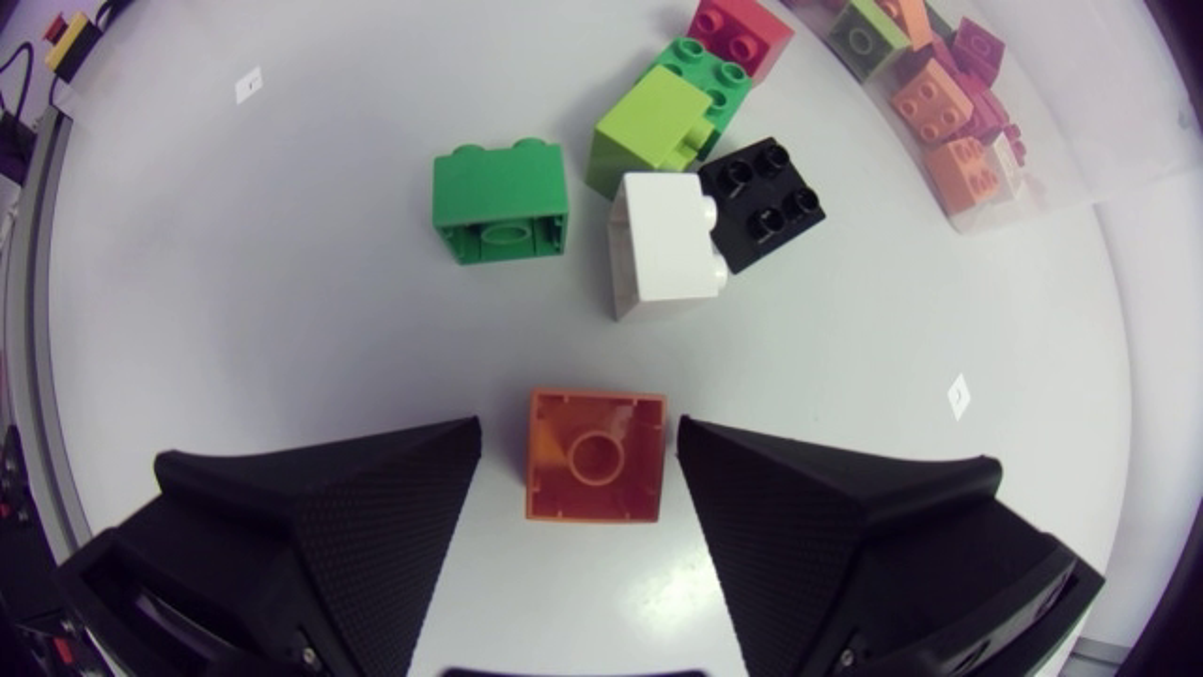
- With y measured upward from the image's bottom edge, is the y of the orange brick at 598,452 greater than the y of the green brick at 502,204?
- No
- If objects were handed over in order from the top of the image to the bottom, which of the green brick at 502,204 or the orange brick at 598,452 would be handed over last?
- The orange brick
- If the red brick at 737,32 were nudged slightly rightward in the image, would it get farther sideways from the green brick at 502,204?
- Yes
